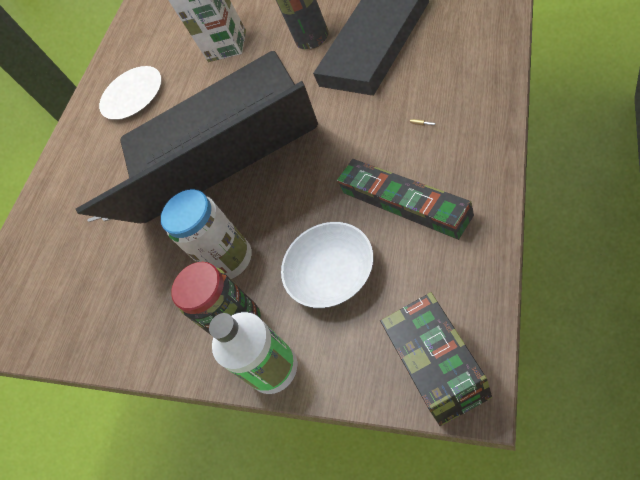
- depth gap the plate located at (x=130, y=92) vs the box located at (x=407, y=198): 401 mm
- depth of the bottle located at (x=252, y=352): 643 mm
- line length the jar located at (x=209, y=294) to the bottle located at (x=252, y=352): 93 mm
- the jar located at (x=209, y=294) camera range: 683 mm
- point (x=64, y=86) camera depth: 1924 mm
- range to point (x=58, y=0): 3106 mm
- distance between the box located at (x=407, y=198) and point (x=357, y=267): 116 mm
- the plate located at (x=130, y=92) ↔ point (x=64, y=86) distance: 919 mm
